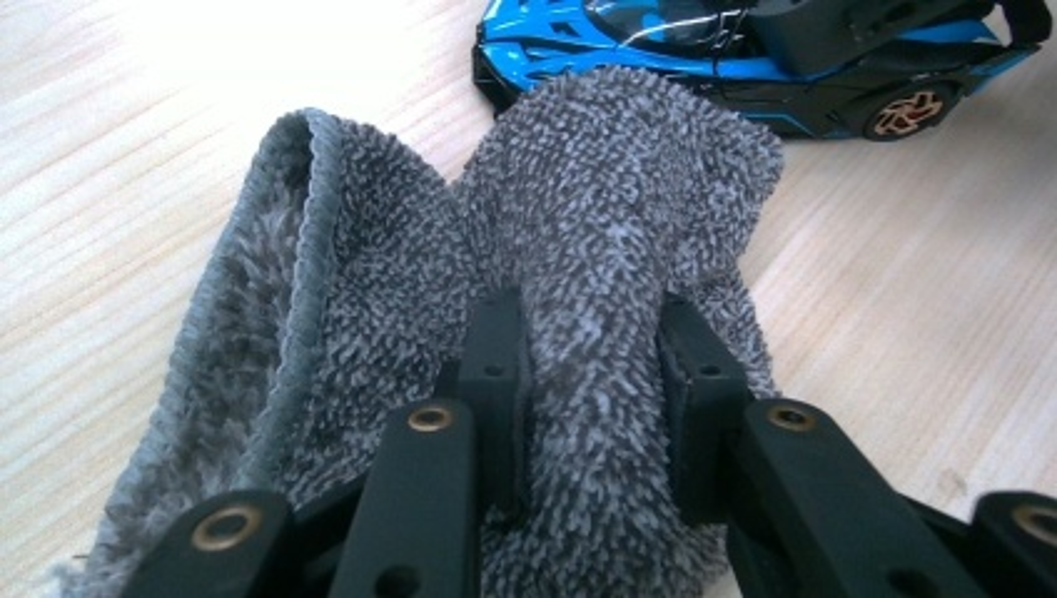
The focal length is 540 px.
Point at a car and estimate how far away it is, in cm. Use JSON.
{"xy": [831, 68], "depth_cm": 13.8}
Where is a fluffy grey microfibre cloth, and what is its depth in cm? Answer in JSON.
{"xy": [597, 213], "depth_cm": 7.8}
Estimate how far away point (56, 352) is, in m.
0.127
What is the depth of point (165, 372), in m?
0.126
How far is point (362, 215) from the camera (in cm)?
9.6
